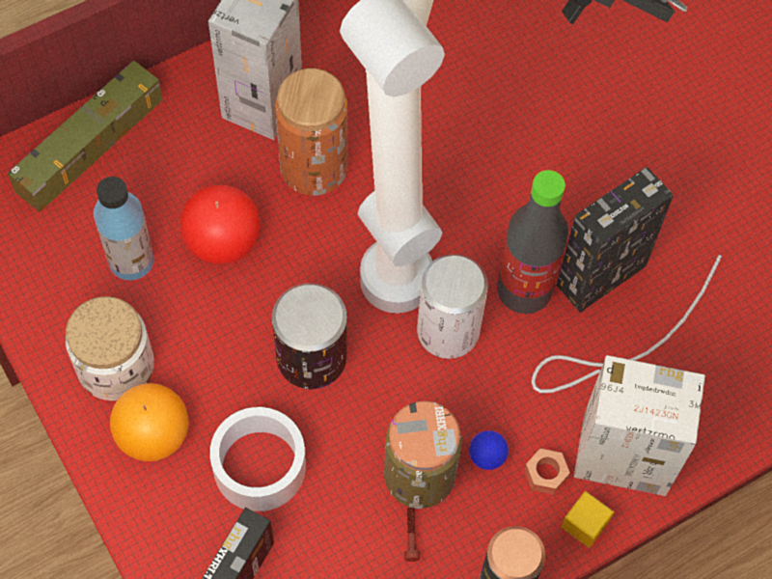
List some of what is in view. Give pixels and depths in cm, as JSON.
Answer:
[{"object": "nut", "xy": [548, 459], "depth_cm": 161.6}]

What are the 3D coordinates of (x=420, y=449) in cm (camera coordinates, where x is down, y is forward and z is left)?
(15.0, 149.7, -3.2)

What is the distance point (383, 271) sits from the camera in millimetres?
1651

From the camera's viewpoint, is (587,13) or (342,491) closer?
(342,491)

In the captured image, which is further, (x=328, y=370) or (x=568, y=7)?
(x=328, y=370)

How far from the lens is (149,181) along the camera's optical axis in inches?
69.19

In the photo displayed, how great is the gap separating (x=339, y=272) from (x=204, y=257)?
5.80 inches

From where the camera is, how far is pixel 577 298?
5.520 feet

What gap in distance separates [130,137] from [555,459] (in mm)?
597

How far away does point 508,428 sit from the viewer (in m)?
1.64

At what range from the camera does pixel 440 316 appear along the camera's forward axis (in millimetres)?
1579

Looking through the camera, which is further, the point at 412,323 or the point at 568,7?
the point at 412,323

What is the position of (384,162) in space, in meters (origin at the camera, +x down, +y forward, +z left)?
(-0.114, 1.429, 0.001)

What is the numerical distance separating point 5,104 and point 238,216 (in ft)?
0.99

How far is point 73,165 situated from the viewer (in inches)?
68.19

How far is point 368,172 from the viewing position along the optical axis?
1.77 metres

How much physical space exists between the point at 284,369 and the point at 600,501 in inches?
13.74

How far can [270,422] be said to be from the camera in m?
1.60
